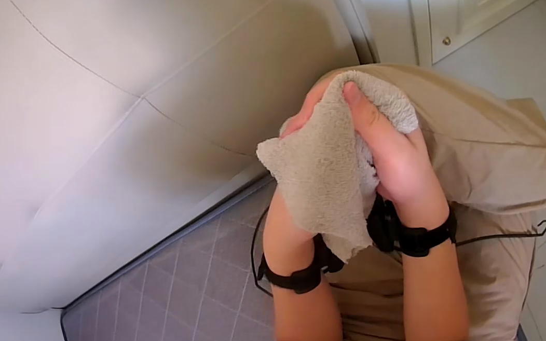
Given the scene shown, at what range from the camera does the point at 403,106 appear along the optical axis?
204 millimetres

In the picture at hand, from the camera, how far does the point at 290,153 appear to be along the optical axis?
0.22 metres

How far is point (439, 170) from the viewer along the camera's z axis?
354 millimetres

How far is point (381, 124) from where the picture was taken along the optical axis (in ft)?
0.69

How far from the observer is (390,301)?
1.344 ft

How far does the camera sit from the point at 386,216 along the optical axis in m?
0.31

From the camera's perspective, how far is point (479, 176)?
0.34m

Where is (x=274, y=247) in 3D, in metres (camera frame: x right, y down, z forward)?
(0.001, 0.070, 0.286)

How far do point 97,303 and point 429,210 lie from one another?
1043mm

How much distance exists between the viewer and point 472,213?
405 mm

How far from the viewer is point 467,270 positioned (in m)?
0.40

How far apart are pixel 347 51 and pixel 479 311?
441 mm

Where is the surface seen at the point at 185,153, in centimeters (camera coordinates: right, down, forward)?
(-13.4, -2.6, 47.3)

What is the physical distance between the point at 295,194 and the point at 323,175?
0.090ft

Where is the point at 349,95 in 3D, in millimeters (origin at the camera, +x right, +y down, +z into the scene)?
(50, -49, 201)
